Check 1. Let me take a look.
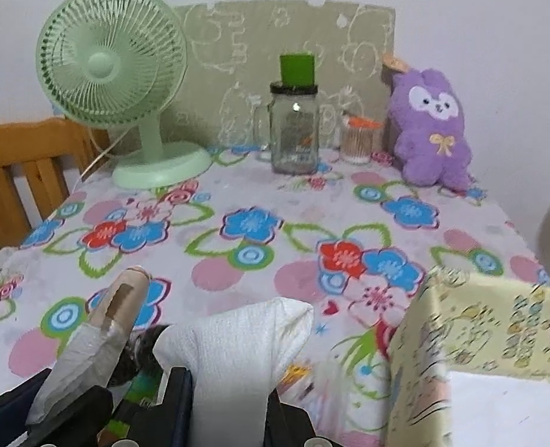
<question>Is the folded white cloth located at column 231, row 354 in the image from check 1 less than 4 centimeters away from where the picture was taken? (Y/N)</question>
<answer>N</answer>
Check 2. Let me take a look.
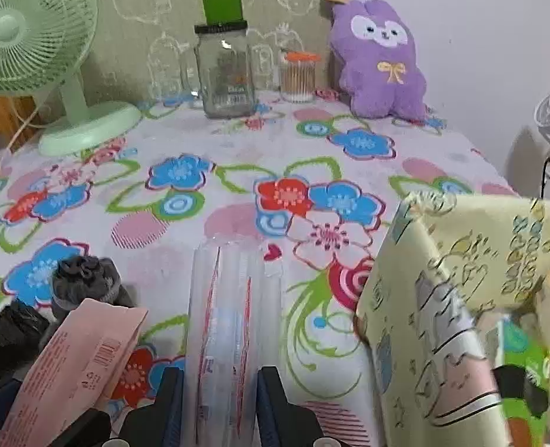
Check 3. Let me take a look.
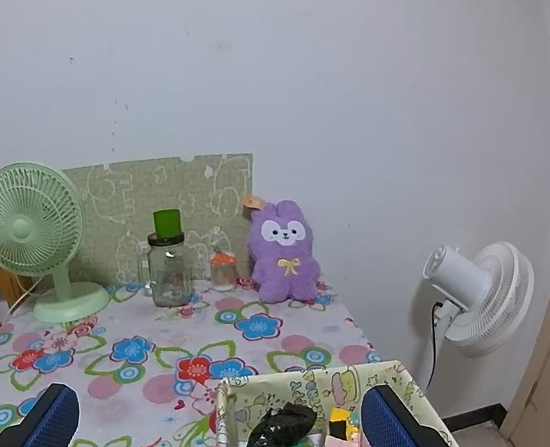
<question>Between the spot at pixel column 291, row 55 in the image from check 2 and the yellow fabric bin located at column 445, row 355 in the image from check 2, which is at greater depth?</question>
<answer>The spot at pixel column 291, row 55 in the image from check 2 is deeper.</answer>
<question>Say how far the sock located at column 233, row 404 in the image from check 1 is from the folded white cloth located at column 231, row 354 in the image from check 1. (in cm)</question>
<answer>Roughly 1.4 centimeters in a straight line.</answer>
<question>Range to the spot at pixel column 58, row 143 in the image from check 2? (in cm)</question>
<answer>Around 45.0 centimeters.</answer>
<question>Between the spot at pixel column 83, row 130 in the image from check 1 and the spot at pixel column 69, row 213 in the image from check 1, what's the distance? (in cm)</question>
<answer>Around 23.5 centimeters, point to point.</answer>
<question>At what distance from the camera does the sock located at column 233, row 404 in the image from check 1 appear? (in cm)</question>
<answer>Maybe 8.6 centimeters.</answer>
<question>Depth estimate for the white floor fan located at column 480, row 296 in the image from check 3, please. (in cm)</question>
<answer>72.2 centimeters from the camera.</answer>
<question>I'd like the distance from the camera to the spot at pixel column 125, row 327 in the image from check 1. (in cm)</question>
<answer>Roughly 14.5 centimeters.</answer>
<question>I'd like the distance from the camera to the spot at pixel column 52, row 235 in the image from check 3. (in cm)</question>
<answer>It's 52.9 centimeters away.</answer>
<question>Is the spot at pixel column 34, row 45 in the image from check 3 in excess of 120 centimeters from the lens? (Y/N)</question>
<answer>N</answer>
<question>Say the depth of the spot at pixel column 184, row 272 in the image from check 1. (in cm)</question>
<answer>Around 35.9 centimeters.</answer>
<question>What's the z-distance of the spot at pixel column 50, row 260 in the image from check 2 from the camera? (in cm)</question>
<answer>Maybe 26.9 centimeters.</answer>
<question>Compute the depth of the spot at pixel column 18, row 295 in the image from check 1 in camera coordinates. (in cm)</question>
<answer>It's about 32.3 centimeters away.</answer>
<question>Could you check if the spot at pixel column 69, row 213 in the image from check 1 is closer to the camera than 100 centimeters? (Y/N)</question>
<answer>Y</answer>
